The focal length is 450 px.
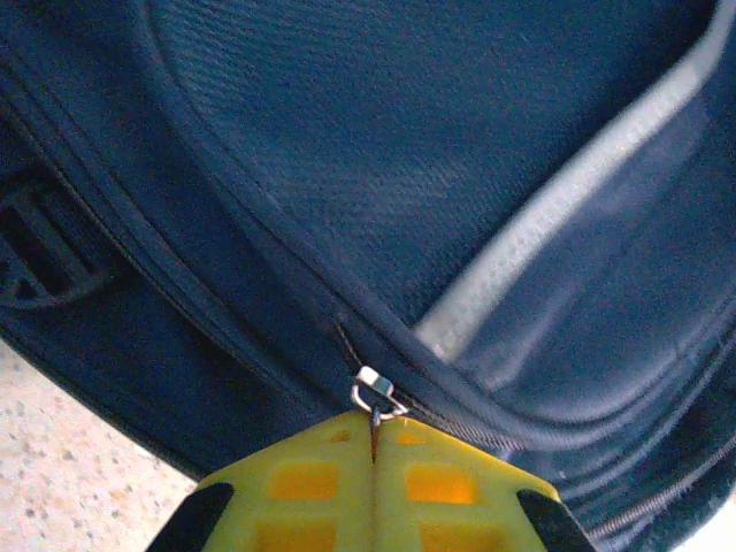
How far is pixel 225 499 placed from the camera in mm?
61

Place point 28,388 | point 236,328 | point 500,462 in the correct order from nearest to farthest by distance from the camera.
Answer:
1. point 500,462
2. point 236,328
3. point 28,388

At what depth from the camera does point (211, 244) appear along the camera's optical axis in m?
0.088

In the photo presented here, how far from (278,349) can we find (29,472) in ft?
0.420

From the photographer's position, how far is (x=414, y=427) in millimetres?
83

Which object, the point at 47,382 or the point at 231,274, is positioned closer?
the point at 231,274

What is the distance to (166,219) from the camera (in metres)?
0.088

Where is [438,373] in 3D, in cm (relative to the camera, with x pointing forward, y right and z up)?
(9.2, 1.5, -2.0)

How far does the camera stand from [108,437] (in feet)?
0.536

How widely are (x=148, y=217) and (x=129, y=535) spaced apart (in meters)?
0.136

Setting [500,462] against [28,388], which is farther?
[28,388]

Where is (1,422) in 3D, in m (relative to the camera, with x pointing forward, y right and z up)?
(0.153, -0.127, -0.051)

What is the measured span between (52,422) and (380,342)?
141mm

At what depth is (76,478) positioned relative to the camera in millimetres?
158

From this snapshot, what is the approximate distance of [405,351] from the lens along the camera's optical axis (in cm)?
8.9

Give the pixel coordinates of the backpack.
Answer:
(380,173)

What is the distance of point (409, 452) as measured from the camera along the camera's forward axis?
0.074 metres

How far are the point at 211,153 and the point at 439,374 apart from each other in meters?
0.063
